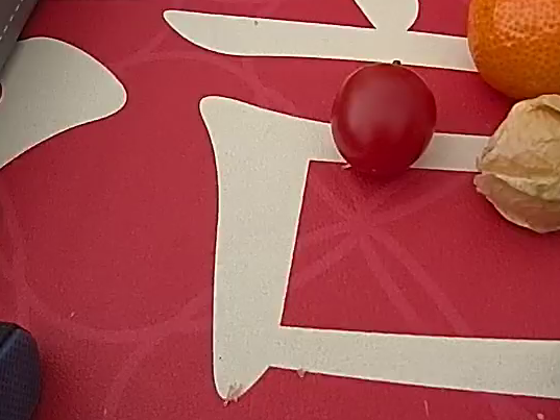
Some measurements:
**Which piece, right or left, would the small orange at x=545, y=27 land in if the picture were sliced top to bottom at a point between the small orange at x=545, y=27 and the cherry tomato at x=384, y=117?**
Right

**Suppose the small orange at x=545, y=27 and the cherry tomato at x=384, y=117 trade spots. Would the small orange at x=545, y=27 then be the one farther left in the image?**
Yes

